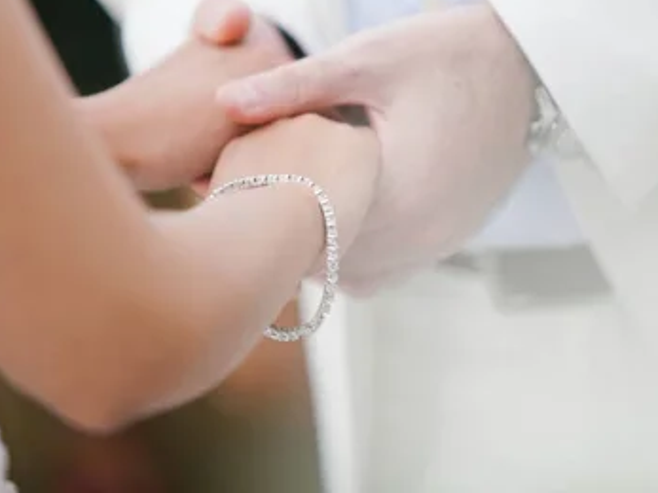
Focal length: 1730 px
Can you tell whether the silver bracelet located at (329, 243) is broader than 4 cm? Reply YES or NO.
YES
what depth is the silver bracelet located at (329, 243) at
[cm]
approx. 63.7 cm
